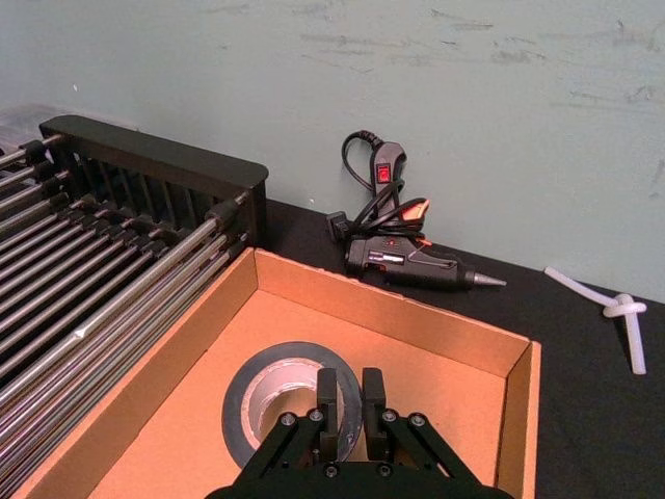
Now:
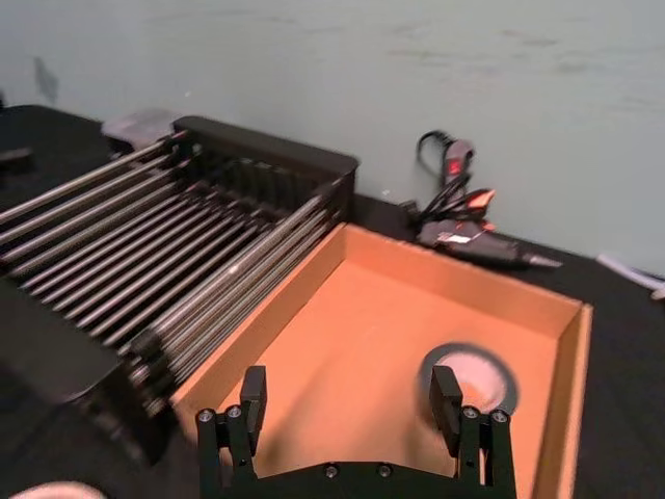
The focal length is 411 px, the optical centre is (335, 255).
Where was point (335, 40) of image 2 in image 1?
[237, 22]
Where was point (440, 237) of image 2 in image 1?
[370, 256]
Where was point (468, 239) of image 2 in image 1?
[402, 258]
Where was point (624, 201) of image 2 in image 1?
[572, 209]
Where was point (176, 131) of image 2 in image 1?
[45, 136]
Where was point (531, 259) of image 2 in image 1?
[474, 278]
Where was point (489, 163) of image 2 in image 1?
[423, 168]
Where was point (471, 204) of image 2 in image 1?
[404, 217]
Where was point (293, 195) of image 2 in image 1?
[194, 213]
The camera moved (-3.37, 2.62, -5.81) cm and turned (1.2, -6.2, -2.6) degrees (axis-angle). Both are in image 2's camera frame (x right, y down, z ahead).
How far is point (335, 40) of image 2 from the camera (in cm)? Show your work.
In image 1: (237, 22)
Lens distortion: small
Without the rotation = (237, 22) rotated by (-1.2, 6.2, 2.6) degrees = (294, 34)
Shift in x = 294 - 335 = -41 px
Pixels from centre = 294 - 335 = -41 px
Depth = (focal length * move right - pixels from centre * move ahead) / shift = (411 * (-3.37) - (-41) * (-5.81)) / (-41) = (-1385.07 - 238.21) / (-41) = -1623.28 / (-41) = 39.6 cm
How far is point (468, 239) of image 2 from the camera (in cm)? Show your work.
In image 1: (402, 258)
Lens distortion: small
Without the rotation = (402, 258) rotated by (-1.2, 6.2, 2.6) degrees = (448, 271)
Shift in y = 271 - 239 = 32 px
Pixels from centre = 271 - 255 = 16 px
Depth = (focal length * move down - pixels from centre * move ahead) / shift = (411 * 2.62 - 16 * (-5.81)) / 32 = (1076.82 - (-92.96)) / 32 = 1169.78 / 32 = 36.6 cm
